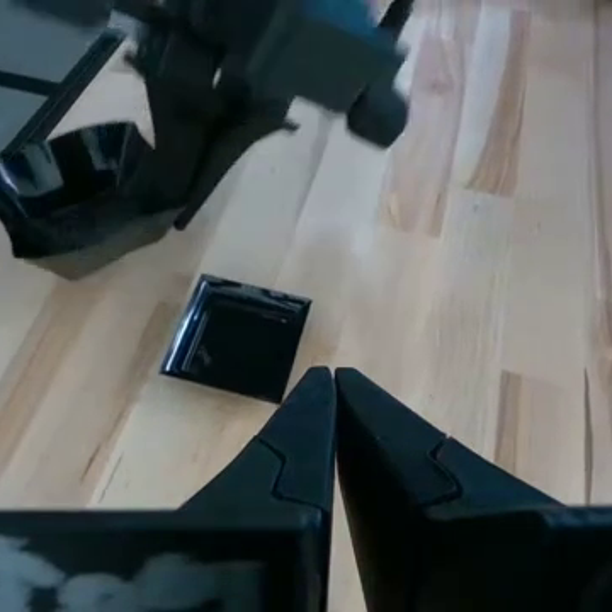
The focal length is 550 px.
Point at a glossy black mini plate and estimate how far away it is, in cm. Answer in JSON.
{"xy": [233, 347], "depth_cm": 28.3}
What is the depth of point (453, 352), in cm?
29.7
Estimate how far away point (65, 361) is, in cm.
28.7
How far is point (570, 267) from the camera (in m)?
0.331
